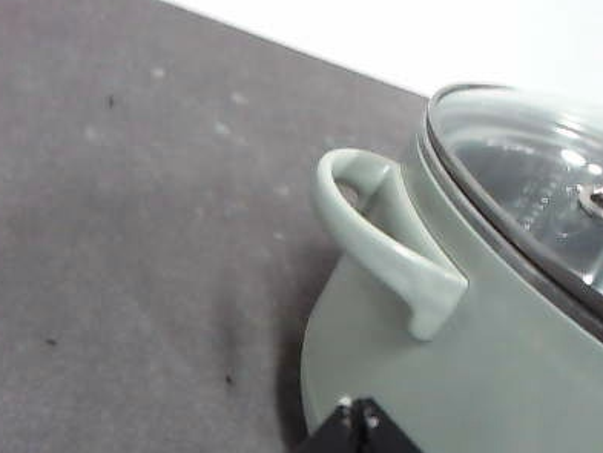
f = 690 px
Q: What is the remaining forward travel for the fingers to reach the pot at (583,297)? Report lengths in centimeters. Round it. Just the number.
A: 5
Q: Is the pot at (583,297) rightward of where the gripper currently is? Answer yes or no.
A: yes
